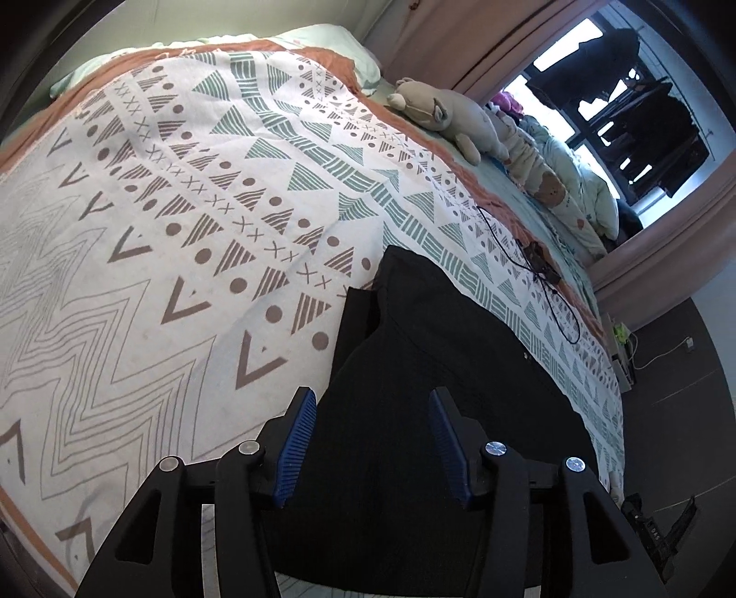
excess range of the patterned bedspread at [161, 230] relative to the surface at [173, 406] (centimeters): 5.4
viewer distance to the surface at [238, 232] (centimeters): 24.7
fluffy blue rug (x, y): no fluffy blue rug in view
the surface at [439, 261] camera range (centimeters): 41.7
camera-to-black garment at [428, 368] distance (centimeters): 27.6
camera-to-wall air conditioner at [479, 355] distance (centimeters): wall air conditioner not found
